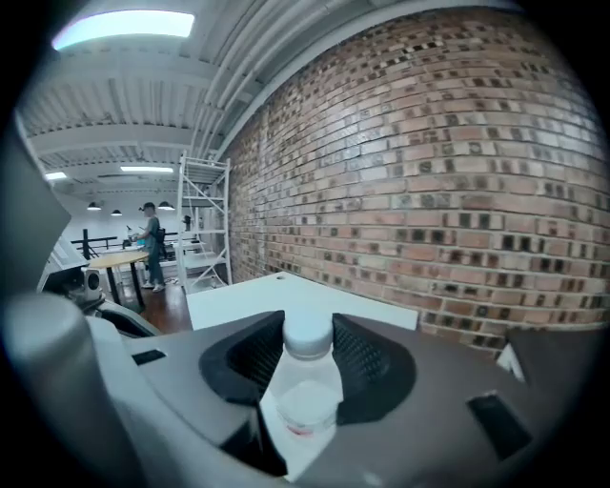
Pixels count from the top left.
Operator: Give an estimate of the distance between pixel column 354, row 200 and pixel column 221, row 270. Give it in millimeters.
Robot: 2245 millimeters
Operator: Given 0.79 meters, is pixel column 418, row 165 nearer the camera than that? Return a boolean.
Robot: true
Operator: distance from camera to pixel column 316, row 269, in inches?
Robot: 30.7 inches
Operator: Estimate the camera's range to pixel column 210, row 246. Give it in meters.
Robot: 2.697 meters
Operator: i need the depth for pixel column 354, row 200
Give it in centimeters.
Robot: 59.8 centimeters
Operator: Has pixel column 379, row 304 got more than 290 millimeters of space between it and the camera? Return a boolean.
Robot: true
